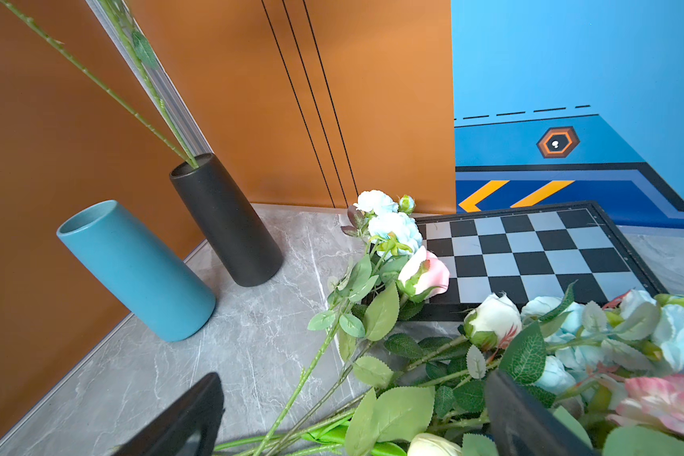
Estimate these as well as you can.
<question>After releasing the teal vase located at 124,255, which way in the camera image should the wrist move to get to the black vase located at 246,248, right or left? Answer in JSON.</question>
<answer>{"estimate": "right"}</answer>
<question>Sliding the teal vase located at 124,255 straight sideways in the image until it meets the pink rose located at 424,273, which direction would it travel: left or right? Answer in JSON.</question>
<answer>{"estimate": "right"}</answer>
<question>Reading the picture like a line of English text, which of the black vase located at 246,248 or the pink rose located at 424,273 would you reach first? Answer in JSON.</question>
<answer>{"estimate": "the black vase"}</answer>
